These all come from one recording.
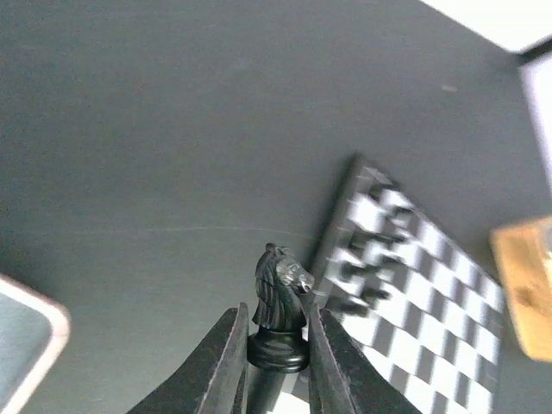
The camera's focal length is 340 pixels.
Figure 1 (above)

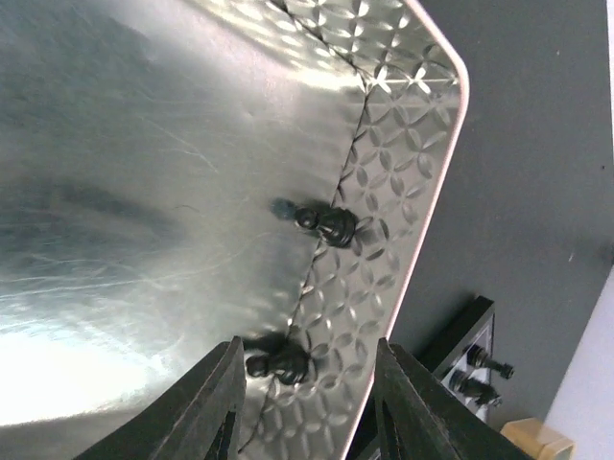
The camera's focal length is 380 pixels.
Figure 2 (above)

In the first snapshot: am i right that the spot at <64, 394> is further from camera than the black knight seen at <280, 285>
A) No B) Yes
B) Yes
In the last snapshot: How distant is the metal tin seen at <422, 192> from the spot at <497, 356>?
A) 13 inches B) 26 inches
A) 13 inches
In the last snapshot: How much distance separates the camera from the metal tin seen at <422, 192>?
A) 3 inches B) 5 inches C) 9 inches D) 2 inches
B) 5 inches
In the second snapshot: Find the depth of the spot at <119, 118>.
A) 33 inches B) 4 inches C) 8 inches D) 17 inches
B) 4 inches
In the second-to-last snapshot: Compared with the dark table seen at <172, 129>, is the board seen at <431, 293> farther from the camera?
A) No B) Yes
B) Yes
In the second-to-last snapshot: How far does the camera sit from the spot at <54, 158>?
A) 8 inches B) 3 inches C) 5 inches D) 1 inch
A) 8 inches
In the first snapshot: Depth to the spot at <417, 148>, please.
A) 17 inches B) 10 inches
A) 17 inches
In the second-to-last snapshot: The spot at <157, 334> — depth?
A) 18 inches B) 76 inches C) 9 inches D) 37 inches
C) 9 inches
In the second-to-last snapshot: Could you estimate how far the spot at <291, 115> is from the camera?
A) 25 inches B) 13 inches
B) 13 inches
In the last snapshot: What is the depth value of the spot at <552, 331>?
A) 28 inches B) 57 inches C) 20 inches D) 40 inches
C) 20 inches
